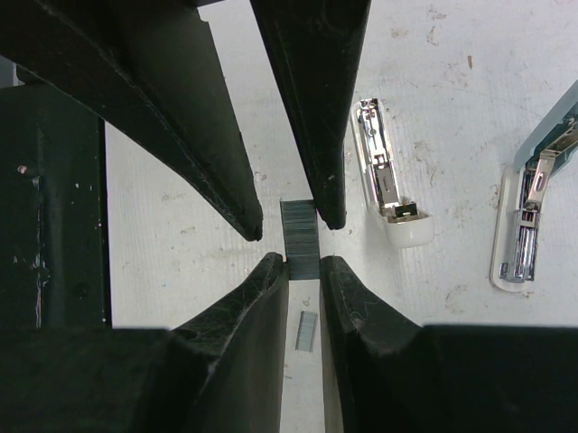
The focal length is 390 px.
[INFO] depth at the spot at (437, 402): 29 mm
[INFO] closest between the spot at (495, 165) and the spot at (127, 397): The spot at (127, 397)
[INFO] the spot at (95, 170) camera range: 384 mm
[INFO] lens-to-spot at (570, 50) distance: 324 mm
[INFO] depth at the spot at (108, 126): 387 mm
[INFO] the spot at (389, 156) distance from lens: 339 mm
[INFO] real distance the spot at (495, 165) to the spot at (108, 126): 358 mm
